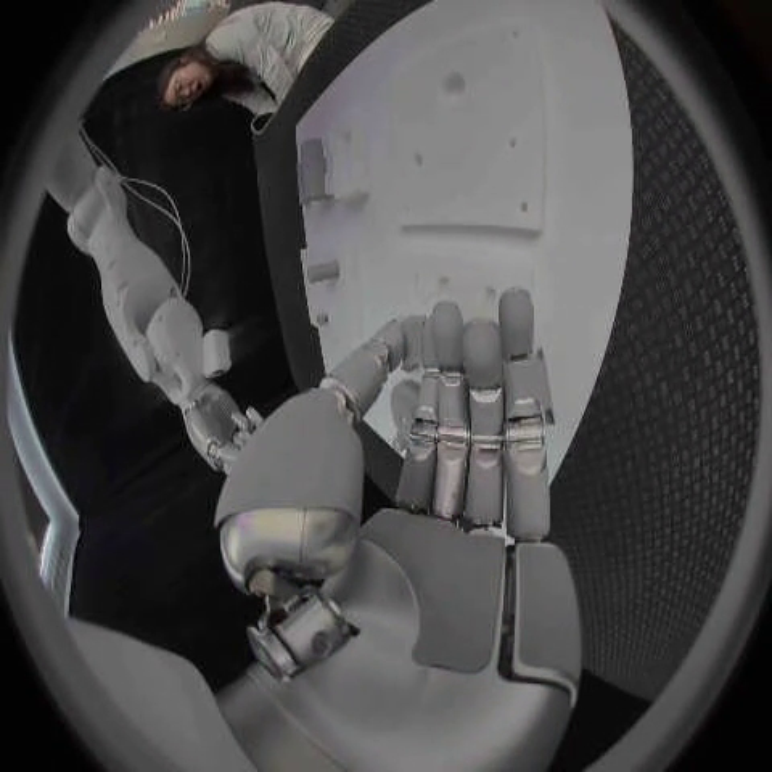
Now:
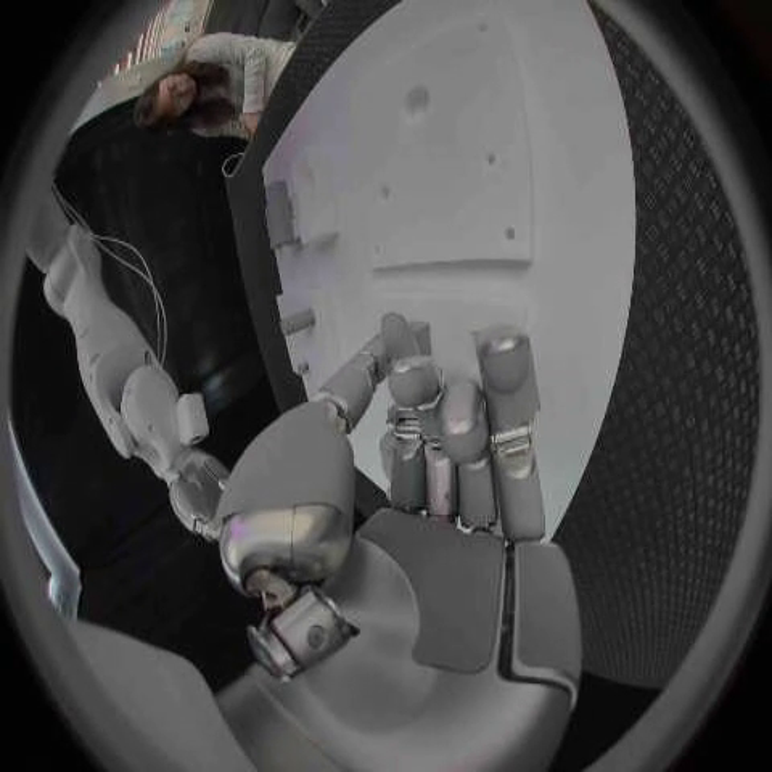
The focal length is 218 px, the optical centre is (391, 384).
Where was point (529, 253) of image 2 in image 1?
[540, 224]
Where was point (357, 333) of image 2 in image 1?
[380, 286]
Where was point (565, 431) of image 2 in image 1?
[564, 390]
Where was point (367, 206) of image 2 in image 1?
[400, 170]
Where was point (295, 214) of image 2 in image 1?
[328, 172]
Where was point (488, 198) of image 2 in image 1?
[507, 174]
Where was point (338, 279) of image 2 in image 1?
[366, 235]
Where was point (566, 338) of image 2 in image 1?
[569, 303]
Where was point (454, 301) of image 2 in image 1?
[472, 260]
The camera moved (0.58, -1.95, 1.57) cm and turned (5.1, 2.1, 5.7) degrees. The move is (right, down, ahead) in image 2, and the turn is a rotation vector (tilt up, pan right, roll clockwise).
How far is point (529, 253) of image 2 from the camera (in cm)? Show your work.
Match in image 1: (540, 224)
Lens distortion: too large to triangulate
Estimated depth ≈ 8.2 cm
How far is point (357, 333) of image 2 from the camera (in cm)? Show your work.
Match in image 1: (380, 286)
Lens distortion: too large to triangulate
Estimated depth ≈ 19.7 cm
